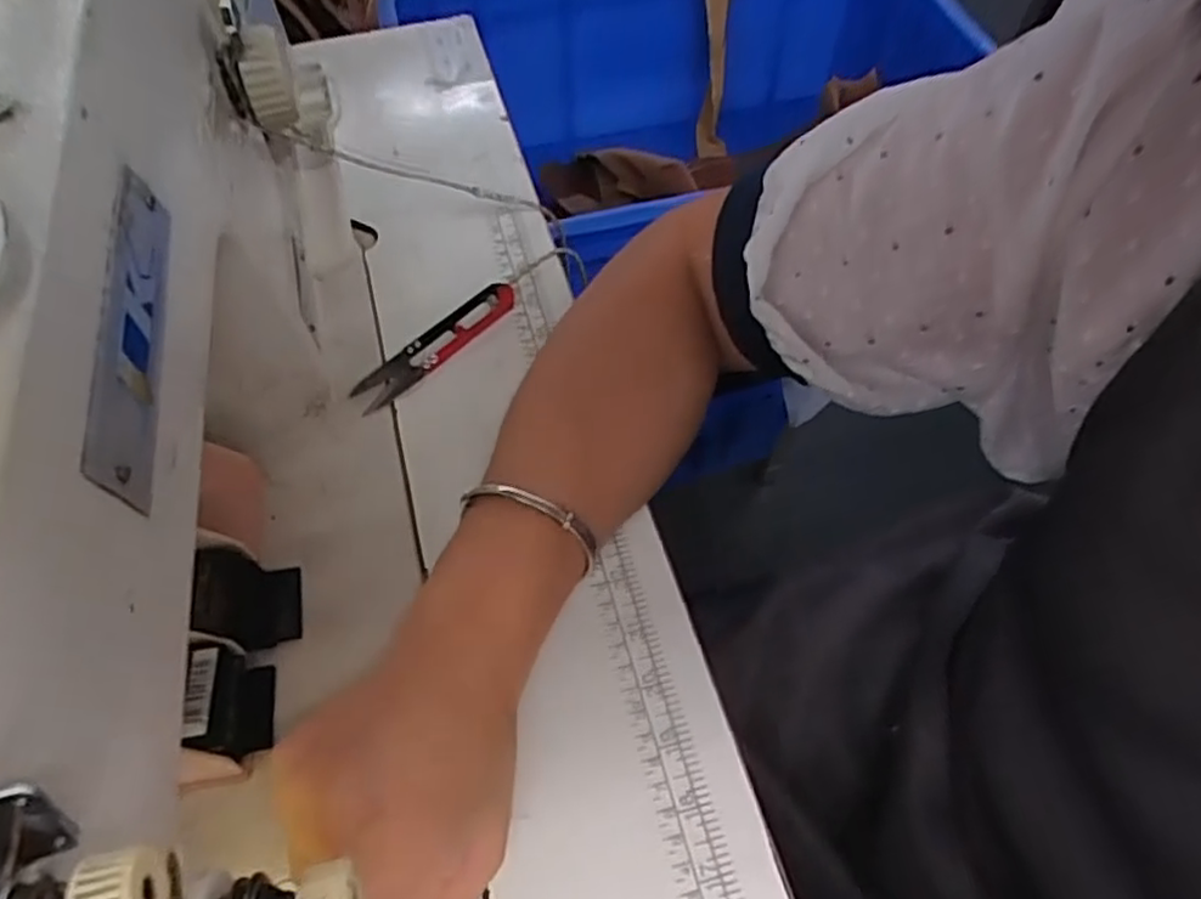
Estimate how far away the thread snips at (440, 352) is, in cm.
44.2
